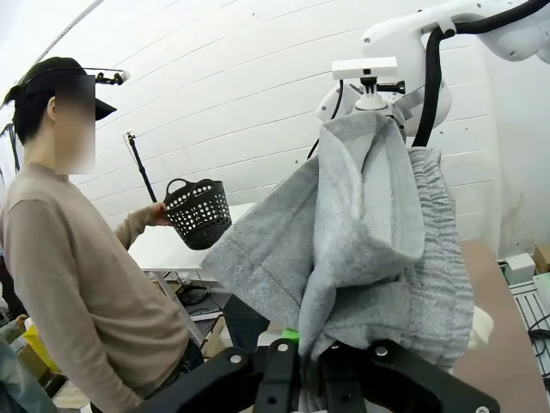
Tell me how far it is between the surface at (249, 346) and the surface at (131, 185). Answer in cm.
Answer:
169.0 centimeters
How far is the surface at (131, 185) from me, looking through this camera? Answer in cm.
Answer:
235.6 centimeters
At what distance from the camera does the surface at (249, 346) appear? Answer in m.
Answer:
1.317 meters
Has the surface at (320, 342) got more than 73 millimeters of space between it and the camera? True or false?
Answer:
True
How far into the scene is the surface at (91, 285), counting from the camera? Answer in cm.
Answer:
50.6 centimeters
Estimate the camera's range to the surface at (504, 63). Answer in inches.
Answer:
47.8 inches
